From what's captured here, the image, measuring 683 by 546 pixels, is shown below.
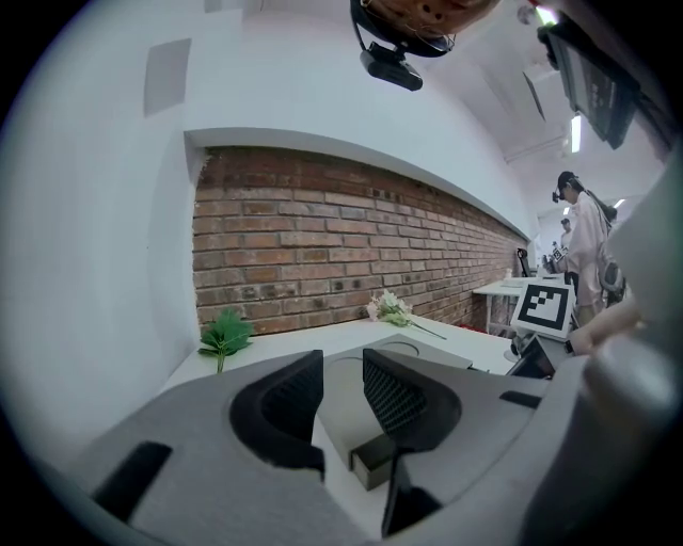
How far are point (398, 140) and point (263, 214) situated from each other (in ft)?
2.139

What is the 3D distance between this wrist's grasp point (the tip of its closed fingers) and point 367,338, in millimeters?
388

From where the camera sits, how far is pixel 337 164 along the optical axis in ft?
2.043

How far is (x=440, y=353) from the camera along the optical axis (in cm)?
24.8

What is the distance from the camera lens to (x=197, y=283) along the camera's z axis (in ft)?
1.373

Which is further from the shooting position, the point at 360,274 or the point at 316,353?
the point at 360,274

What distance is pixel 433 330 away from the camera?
46.3 centimetres

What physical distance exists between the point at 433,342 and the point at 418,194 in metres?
0.796

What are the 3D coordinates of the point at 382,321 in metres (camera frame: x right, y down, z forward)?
(0.158, 0.194, 0.587)

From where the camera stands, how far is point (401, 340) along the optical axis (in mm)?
321

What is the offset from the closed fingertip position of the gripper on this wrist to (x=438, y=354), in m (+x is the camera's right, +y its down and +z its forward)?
(0.167, 0.098, 0.136)

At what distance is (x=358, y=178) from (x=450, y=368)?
29.80 inches

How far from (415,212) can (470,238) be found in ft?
2.199

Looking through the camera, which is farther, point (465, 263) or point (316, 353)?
point (465, 263)

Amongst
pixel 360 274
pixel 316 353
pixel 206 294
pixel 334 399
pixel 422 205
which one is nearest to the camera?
pixel 316 353

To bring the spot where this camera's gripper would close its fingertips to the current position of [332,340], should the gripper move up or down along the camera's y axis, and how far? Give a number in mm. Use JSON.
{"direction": "down", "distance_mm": 157}

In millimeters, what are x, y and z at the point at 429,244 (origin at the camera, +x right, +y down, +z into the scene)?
(499, -149, 835)

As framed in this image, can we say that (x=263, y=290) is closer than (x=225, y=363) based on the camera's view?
No

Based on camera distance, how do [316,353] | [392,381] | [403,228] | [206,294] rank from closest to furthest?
[392,381] < [316,353] < [206,294] < [403,228]

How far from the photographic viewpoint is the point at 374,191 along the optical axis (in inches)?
27.29

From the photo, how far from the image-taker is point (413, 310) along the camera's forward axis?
771 millimetres

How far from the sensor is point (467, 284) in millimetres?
1018

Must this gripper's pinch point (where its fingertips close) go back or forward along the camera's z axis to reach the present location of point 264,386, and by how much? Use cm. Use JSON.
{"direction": "back", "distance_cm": 5.4}

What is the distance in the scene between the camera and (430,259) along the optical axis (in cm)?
83.4

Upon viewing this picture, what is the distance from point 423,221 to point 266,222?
789 millimetres

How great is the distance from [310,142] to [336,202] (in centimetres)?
24.6

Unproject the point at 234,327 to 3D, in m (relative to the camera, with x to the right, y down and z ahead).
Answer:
(-0.288, 0.154, 0.374)
